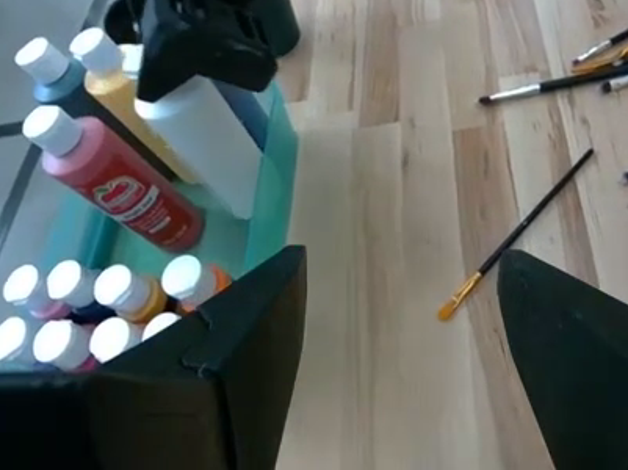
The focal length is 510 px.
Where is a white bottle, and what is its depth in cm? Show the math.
Location: (191, 118)
Edges: (186, 164), (236, 118)
Apparent span = sqrt((236 - 186)**2 + (164 - 118)**2) = 68 px
Physical span ~ 4.6 cm
Distance from the camera = focal length * physical span / apparent span = 510 * 4.6 / 68 = 34.5 cm
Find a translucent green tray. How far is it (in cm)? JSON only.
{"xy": [86, 237], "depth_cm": 43.7}
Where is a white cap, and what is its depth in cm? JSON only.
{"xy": [41, 60], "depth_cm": 36.3}
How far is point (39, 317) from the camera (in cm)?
33.7
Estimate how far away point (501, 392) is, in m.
0.319
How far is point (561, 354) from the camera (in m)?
0.079
